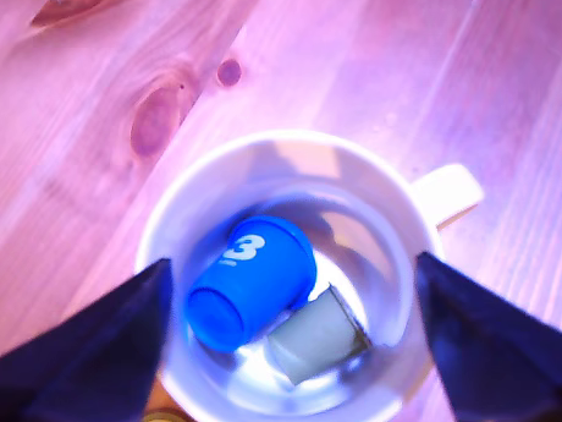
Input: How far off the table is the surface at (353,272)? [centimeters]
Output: 1.9
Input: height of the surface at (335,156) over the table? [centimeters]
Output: 7.5
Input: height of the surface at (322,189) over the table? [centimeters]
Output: 5.5
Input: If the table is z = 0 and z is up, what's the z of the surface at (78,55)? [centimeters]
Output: 0.0
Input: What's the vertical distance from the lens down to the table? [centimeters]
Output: 22.9
